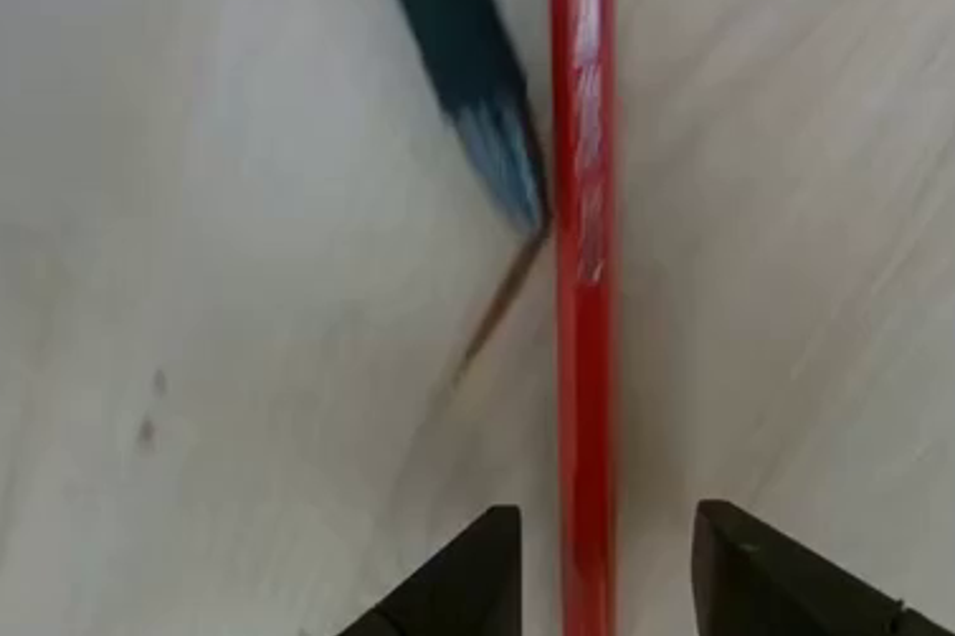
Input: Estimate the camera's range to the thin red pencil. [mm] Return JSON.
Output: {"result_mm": 99}
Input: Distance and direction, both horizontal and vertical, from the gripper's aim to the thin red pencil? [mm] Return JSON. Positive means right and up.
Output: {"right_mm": -3, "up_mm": 35}
